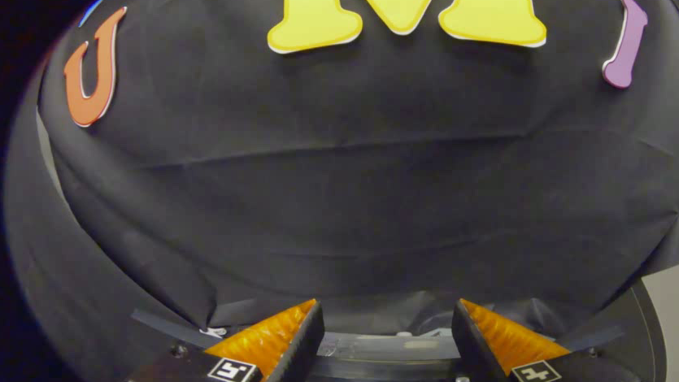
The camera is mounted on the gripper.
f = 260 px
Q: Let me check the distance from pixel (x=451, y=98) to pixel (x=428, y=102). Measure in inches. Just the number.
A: 1.2
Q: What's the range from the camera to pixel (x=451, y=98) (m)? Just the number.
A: 0.302
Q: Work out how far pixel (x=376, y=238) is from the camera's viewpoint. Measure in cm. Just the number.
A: 50.6
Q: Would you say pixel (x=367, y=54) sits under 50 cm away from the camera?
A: Yes.
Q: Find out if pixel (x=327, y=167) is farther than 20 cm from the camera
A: Yes.
